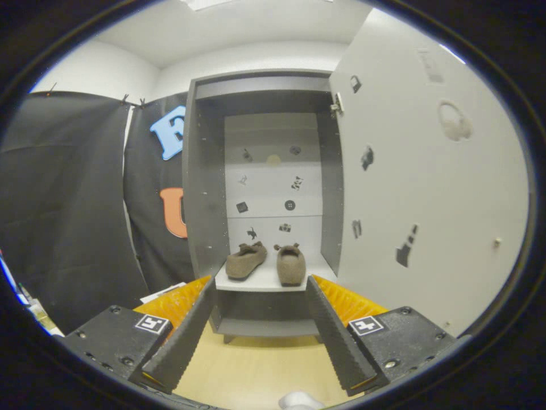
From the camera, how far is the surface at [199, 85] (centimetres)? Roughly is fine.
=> 36 centimetres
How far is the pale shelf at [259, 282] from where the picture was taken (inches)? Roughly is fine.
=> 17 inches
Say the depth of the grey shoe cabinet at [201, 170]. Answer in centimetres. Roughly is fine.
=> 44 centimetres
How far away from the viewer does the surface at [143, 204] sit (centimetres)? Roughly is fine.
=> 85 centimetres
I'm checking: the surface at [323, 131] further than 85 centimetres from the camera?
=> nope
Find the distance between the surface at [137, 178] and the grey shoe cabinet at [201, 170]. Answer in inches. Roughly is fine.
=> 29 inches
